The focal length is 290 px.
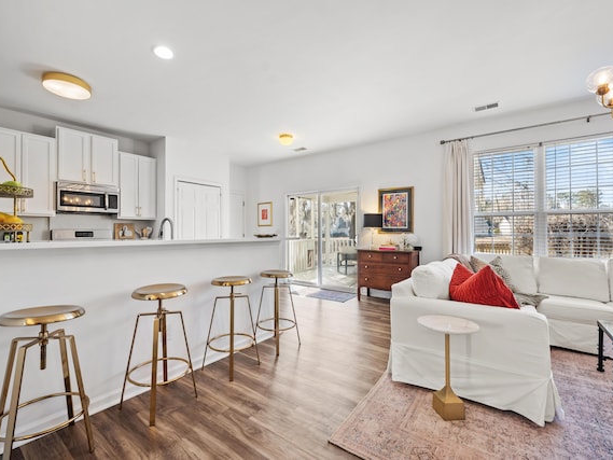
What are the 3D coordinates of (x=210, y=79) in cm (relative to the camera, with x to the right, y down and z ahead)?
(-99, -155, 296)

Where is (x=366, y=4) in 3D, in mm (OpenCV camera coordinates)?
(409, -1544, 2020)

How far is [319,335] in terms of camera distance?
3.26 m

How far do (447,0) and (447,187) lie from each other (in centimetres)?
281

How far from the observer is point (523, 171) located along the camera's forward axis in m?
4.04

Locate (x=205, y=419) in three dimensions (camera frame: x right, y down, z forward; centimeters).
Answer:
(-63, 117, 178)

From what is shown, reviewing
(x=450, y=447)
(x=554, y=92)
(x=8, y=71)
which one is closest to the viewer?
(x=450, y=447)

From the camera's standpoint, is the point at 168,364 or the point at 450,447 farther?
the point at 168,364

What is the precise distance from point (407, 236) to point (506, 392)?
297 cm

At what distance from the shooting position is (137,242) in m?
2.03

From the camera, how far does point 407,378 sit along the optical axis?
223 centimetres

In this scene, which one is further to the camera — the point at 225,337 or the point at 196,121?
the point at 196,121

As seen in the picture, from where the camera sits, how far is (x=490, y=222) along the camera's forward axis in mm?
4260

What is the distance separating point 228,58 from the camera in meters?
2.61

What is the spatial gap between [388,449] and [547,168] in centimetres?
403

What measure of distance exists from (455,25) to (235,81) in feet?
6.61

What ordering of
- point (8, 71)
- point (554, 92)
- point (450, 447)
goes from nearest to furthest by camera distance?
point (450, 447) → point (8, 71) → point (554, 92)

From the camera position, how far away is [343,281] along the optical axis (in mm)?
5847

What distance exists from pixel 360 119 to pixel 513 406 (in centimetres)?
350

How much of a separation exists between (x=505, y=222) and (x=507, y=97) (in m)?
1.64

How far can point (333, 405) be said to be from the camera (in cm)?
195

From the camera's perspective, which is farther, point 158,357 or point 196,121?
point 196,121

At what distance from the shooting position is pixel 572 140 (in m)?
3.70
